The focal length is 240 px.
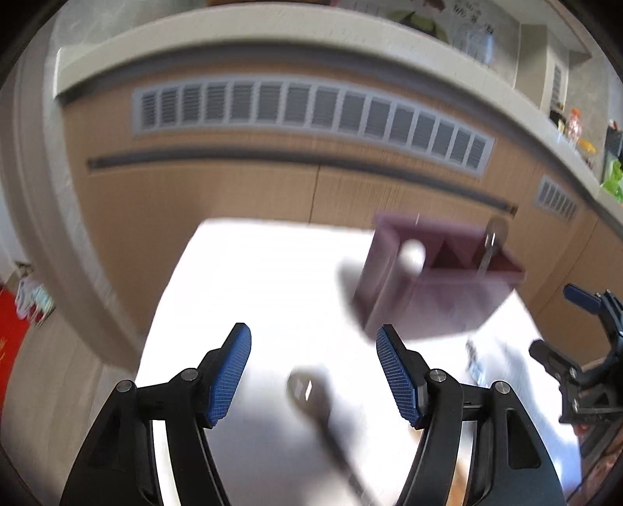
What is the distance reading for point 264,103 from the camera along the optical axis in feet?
0.864

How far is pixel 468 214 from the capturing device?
384 millimetres

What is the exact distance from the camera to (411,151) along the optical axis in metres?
0.312

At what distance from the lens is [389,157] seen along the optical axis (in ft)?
1.048

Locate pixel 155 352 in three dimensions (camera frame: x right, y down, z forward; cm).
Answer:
(-14.8, 8.4, 18.0)

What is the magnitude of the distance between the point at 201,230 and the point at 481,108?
19.20 inches

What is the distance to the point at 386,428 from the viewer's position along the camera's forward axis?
163 mm

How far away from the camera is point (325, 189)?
35.5 cm

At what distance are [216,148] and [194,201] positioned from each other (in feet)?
0.323

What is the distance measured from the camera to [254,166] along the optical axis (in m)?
0.325

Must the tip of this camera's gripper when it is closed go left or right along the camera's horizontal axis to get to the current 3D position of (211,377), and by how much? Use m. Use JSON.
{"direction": "left", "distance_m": 0.035}

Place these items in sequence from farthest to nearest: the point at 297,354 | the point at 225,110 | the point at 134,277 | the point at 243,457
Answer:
the point at 134,277, the point at 225,110, the point at 297,354, the point at 243,457

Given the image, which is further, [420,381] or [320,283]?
[320,283]

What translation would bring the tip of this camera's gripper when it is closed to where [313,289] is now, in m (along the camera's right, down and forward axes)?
(0.002, -0.004, 0.149)

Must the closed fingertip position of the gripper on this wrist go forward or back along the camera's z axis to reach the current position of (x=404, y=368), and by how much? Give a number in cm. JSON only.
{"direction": "back", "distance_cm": 5.3}

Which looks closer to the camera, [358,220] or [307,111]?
[307,111]

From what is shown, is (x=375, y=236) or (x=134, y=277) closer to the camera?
(x=375, y=236)

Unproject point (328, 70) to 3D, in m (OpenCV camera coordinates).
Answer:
(0.021, -0.251, 0.237)

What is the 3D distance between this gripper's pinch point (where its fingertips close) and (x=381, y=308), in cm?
9.3

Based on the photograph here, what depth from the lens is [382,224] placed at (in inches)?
8.22

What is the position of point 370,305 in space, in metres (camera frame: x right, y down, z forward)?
(0.056, 0.041, 0.227)

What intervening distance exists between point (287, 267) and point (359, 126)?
218 millimetres

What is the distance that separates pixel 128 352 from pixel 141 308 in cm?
19.5

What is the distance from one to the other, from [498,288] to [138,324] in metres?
0.836

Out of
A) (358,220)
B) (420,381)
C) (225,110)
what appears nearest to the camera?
(420,381)

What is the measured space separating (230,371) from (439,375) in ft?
0.258

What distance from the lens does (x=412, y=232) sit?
0.741ft
